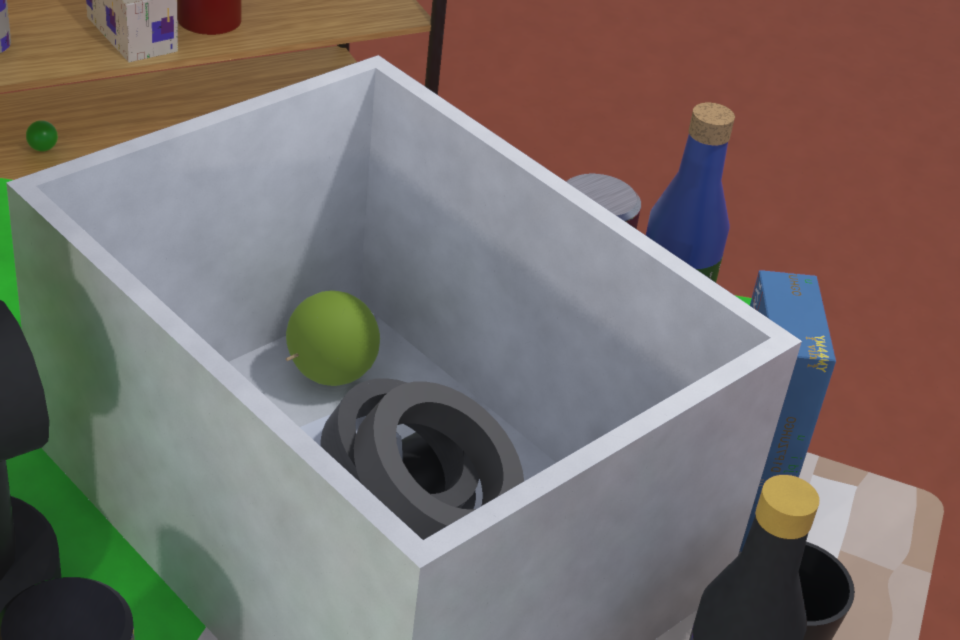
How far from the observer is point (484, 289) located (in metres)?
1.135

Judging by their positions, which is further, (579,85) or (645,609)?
(579,85)

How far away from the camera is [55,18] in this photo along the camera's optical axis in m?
1.912

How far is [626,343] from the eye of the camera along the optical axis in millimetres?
1037

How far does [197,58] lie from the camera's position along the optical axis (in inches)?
73.74

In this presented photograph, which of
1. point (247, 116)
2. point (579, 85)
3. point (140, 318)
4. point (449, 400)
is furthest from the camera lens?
point (579, 85)

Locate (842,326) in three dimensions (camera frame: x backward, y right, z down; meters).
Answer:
(-2.546, 0.589, 0.011)

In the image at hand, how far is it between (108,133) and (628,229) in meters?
1.227

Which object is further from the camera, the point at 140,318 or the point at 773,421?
the point at 773,421

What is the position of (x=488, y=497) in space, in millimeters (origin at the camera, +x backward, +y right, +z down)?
(-962, 5, 109)

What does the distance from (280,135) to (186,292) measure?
0.434 feet

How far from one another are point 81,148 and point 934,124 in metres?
1.772

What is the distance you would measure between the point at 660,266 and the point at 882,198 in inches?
78.09

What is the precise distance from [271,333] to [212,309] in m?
0.073

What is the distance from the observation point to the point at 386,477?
0.905 m

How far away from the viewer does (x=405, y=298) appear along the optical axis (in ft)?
3.995

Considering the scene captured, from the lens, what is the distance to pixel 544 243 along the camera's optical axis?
1.064 meters

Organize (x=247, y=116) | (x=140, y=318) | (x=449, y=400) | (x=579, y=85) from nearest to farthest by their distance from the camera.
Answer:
(x=140, y=318) → (x=449, y=400) → (x=247, y=116) → (x=579, y=85)

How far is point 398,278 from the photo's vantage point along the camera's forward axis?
1.215 meters

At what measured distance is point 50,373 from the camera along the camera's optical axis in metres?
1.043

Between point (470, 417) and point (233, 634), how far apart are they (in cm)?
19.9

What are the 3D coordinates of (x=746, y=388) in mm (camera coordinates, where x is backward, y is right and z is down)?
(-917, 156, 40)

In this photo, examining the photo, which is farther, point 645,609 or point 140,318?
point 645,609
